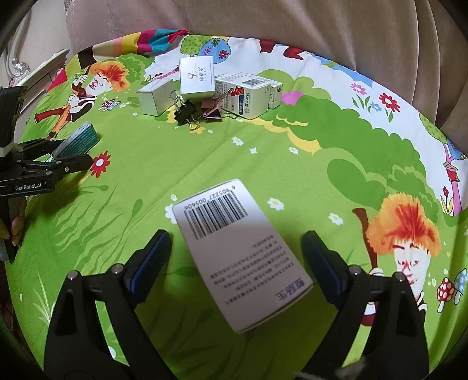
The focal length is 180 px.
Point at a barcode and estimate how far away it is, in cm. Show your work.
Position in the image: (216, 214)
Endpoints: (190, 225), (240, 202)
Size in pixels = √((240 - 190)² + (225 - 202)²) = 55 px
Actual size ≈ 2.6 cm
Distance = focal length · actual size / size in pixels = 180 · 2.6 / 55 = 8.5 cm
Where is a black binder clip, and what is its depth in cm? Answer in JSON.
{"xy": [185, 112], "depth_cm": 19.0}
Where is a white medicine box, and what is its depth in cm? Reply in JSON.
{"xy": [245, 95], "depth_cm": 18.2}
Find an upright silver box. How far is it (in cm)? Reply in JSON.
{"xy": [196, 76], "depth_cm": 15.3}
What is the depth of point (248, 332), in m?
0.078
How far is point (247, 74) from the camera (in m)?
0.208
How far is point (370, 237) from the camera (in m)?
0.111
